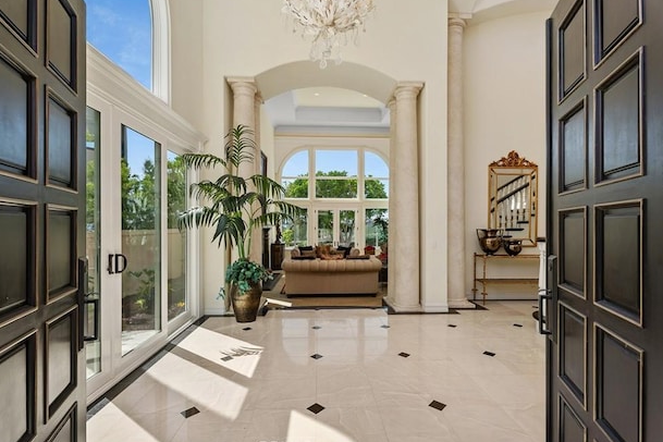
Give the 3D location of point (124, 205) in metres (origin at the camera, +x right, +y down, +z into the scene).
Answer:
(-1.96, -0.15, 3.23)

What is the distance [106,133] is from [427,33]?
4.77 meters

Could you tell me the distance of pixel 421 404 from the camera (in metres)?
2.62

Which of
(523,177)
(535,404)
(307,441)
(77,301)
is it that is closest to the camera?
(77,301)

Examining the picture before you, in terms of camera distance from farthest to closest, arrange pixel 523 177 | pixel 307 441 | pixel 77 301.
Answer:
pixel 523 177, pixel 307 441, pixel 77 301

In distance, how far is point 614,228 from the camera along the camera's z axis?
111 cm

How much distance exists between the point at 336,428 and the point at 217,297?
3329 millimetres

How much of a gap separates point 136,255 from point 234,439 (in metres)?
2.14

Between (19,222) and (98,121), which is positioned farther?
(98,121)

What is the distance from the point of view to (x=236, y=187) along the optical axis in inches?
187

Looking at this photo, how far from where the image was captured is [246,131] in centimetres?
519

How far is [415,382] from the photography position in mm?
2979

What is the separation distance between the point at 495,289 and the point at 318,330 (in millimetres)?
3681

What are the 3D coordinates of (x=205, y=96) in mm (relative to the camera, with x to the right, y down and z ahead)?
(-1924, -1896, 5222)

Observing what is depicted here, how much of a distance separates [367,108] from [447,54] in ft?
16.4

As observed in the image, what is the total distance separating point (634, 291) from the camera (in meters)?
0.99

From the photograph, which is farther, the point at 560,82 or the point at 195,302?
the point at 195,302

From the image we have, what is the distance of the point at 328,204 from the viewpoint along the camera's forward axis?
11609 millimetres

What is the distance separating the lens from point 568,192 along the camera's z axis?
1434 millimetres

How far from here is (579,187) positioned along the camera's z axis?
1338 millimetres

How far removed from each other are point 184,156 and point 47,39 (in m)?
3.41

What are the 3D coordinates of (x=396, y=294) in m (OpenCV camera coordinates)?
(1.07, 1.21, 5.59)

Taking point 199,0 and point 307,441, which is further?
point 199,0
